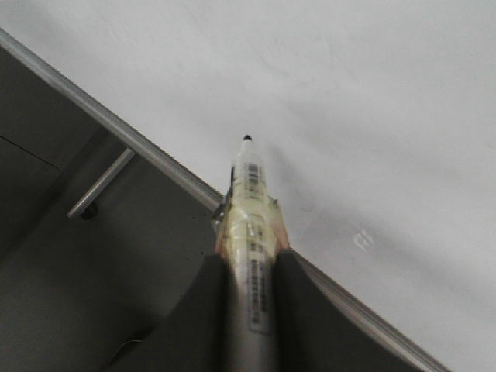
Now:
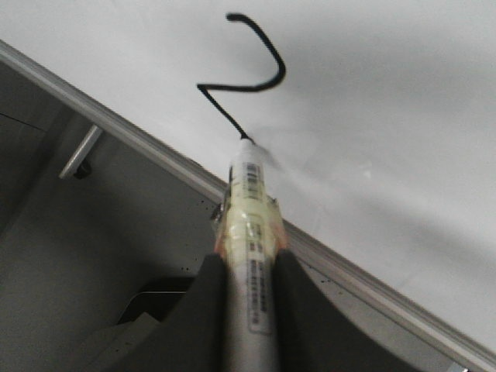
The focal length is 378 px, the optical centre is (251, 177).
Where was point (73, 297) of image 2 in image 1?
[57, 339]
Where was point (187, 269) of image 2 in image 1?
hidden
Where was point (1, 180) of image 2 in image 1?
[10, 212]
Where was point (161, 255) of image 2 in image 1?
[154, 303]
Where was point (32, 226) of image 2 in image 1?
[29, 261]
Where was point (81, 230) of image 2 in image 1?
[78, 270]
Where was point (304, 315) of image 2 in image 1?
on the gripper
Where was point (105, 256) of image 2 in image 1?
[97, 299]
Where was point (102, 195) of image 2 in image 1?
[104, 237]
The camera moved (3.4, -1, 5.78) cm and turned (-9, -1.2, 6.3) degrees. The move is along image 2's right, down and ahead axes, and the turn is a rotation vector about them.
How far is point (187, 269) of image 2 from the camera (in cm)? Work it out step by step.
Match in image 1: hidden, so can't triangulate
Depth ≈ 107.8 cm
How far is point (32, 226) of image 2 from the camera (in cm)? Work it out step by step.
Match in image 1: (29, 261)
Lens distortion: small
Without the rotation = (29, 261) rotated by (9, 1.2, -6.3) degrees = (52, 222)
Disparity in x = 52 - 32 = 20 px
Pixels from centre = 52 - 251 = -199 px
Depth = (focal length · move right - pixels from centre · move ahead) / disparity = (378 · 3.4 - (-199) · 5.78) / 20 = (1285.2 - (-1150.22)) / 20 = 2435.42 / 20 = 121.8 cm
